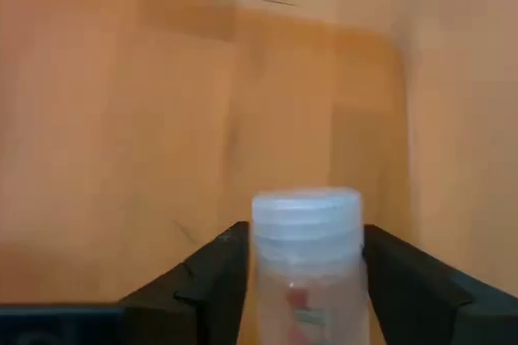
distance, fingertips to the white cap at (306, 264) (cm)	1.8
